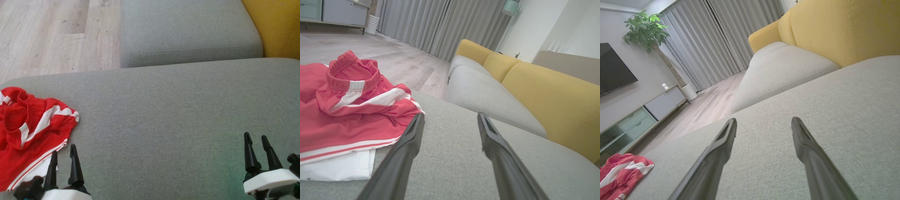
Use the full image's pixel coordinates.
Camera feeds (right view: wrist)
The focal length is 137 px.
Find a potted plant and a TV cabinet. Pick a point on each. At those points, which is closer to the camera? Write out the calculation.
Potted plant: pixel (646, 29), depth ≈ 250.1 cm
TV cabinet: pixel (634, 119), depth ≈ 185.1 cm
Compare the depths: 185.1 < 250.1
Answer: TV cabinet
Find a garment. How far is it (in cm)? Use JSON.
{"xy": [615, 175], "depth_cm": 35.0}
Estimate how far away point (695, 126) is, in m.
1.719
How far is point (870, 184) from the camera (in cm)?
14.9
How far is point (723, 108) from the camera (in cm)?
182.6
